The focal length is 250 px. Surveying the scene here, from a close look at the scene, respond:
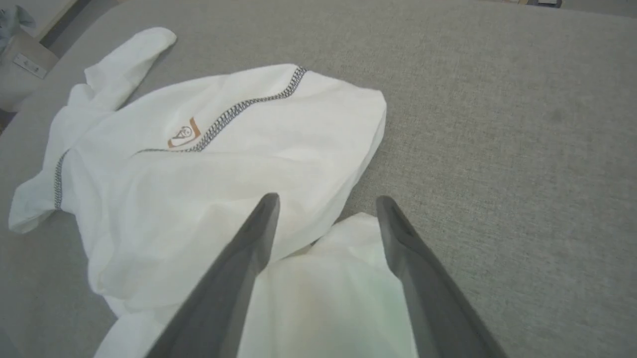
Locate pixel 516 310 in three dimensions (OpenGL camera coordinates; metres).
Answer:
(0.105, -0.070, -0.126)

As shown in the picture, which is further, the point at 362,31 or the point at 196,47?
the point at 196,47

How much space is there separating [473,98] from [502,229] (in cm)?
9.6

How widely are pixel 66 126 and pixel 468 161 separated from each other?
0.36 meters

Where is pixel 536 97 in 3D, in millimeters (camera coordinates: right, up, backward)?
(154, 58, -168)

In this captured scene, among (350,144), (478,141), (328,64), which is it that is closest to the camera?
(350,144)

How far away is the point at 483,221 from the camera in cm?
14.5

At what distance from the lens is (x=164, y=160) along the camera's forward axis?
127 millimetres

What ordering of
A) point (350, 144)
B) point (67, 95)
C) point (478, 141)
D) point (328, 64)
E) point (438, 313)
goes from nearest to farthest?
point (438, 313) → point (350, 144) → point (478, 141) → point (328, 64) → point (67, 95)

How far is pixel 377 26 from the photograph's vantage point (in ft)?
0.76

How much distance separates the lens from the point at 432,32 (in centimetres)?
21.4

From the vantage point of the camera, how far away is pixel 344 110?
0.15m

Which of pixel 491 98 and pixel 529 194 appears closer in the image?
pixel 529 194

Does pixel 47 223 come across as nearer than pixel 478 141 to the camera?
No

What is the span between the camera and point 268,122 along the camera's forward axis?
0.15 meters

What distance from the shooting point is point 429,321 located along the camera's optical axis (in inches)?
2.42

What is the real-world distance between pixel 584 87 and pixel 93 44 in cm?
59.1

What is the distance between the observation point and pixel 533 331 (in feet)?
0.40

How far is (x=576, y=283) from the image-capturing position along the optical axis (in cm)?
12.4

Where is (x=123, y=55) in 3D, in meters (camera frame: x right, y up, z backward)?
(-0.236, 0.149, -0.287)

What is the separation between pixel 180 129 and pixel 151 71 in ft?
0.59

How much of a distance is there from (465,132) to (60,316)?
1.190ft

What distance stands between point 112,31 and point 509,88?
51.7 centimetres
